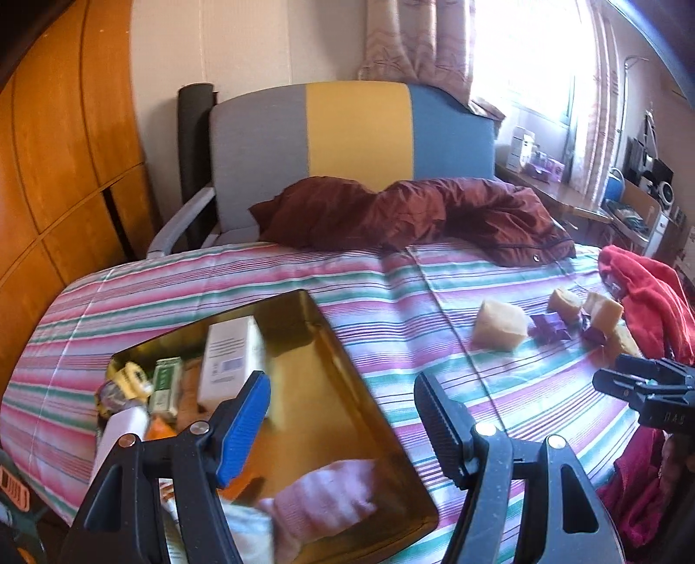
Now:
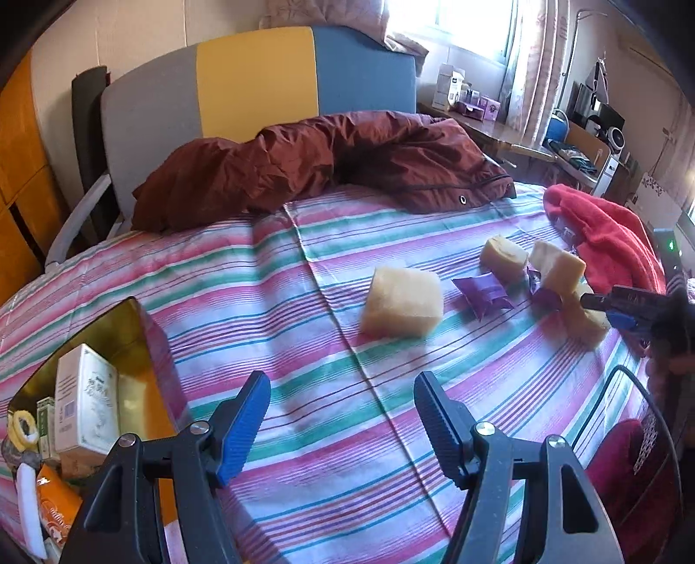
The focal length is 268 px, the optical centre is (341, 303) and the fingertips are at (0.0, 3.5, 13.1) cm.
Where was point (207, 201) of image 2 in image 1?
[354, 232]
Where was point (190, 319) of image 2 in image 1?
[343, 318]
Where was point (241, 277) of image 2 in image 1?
[381, 294]
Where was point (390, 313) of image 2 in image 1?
[495, 329]
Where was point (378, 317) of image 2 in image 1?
[486, 331]
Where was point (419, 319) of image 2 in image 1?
[512, 336]
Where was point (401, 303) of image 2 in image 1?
[501, 324]
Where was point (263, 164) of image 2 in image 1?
[402, 212]
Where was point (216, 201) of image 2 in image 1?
[360, 234]
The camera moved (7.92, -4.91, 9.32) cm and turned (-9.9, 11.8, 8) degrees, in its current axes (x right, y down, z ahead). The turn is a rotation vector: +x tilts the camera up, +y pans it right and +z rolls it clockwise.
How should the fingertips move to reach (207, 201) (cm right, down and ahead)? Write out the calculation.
Same point in image 1: (354, 232)
Lens distortion: too large to triangulate
Depth ≈ 27.0 cm
Right of the camera ≈ -15.7 cm
Down from the camera ≈ -12.0 cm
Offset = (right, down, depth) - fingertips = (-15.7, -12.0, 27.0) - (0.0, 3.5, 13.1) = (-15.7, -15.5, 13.9) cm
Between the fingers? no
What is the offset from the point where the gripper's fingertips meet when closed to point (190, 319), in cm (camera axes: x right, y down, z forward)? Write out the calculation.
Same point in image 1: (343, 318)
Lens distortion: too large to triangulate
Depth ≈ 23.1 cm
Right of the camera ≈ -14.7 cm
Down from the camera ≈ 1.6 cm
Offset = (right, down, depth) - fingertips = (-14.7, 1.6, 23.1) - (0.0, 3.5, 13.1) = (-14.7, -1.9, 10.0) cm
Between the fingers? no
